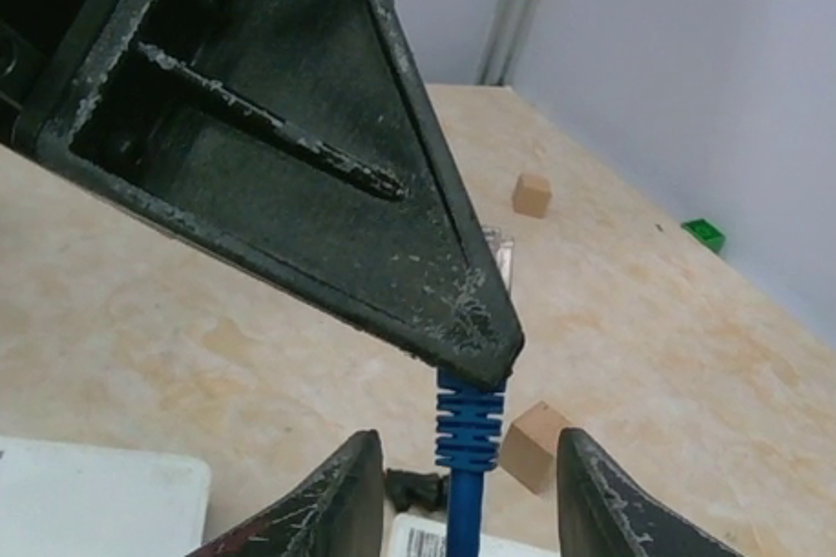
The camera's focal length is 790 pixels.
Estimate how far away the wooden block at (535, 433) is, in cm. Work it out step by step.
Actual span: about 4.2 cm
Edge pixels: (522, 480), (545, 403)
Apparent span = sqrt((545 - 522)^2 + (480 - 403)^2) = 80 px
Distance from the camera = focal length * actual span / apparent span = 790 * 4.2 / 80 = 41.5 cm
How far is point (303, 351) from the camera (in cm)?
44.1
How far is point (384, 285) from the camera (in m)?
0.136
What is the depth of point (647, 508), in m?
0.104
